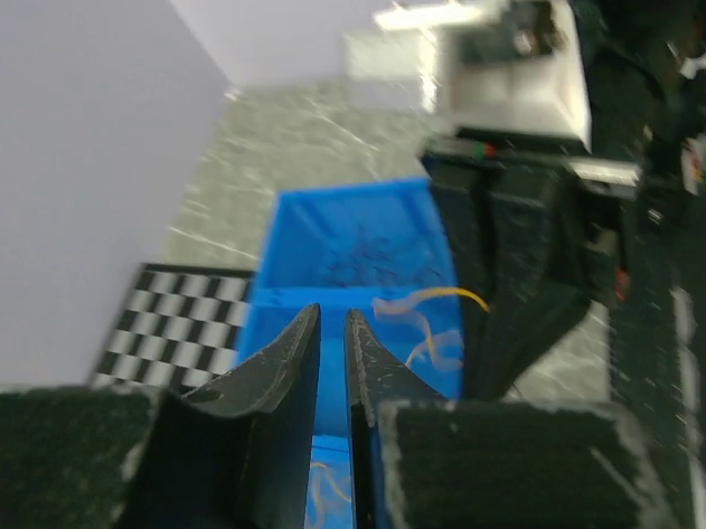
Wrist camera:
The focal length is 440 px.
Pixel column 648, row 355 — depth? 441 mm
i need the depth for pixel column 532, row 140 155 mm
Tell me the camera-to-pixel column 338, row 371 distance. 554 mm
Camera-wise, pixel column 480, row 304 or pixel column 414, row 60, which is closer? pixel column 414, row 60
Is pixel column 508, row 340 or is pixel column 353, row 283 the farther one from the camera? pixel column 353, row 283
